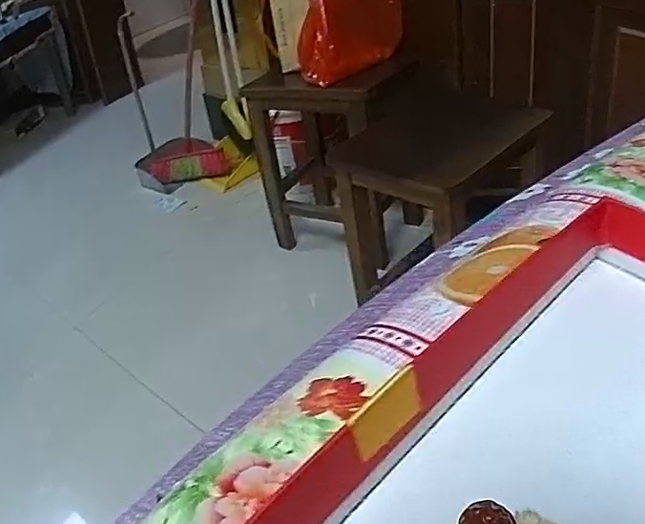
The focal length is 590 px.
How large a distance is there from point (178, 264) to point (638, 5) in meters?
1.368

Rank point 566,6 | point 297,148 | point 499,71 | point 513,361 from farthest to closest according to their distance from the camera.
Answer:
point 297,148
point 499,71
point 566,6
point 513,361

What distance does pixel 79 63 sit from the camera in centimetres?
323.2

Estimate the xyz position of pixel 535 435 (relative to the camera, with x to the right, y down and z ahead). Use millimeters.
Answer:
(62, 50, 159)

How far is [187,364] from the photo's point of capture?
54.43 inches

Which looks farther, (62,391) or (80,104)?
(80,104)

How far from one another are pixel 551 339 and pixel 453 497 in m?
0.070

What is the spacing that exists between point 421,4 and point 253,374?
931mm

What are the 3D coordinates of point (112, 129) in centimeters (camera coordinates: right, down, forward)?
(-111.0, -72.2, 289.0)

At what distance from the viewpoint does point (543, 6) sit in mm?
1208

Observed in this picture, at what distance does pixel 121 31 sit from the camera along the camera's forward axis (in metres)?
1.993

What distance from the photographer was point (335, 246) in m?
1.628

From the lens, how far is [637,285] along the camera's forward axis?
202 mm

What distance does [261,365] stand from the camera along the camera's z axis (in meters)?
1.330

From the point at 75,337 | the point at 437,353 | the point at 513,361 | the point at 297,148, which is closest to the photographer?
the point at 437,353

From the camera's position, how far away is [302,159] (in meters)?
1.706

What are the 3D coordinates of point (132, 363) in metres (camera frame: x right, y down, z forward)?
(-0.488, 0.226, 1.428)

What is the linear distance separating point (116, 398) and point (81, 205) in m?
1.149

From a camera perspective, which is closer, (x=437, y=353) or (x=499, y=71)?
(x=437, y=353)

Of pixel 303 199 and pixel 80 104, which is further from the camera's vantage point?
pixel 80 104

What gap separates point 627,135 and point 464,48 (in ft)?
3.541

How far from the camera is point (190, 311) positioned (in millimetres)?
1534

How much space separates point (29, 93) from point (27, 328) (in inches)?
99.25
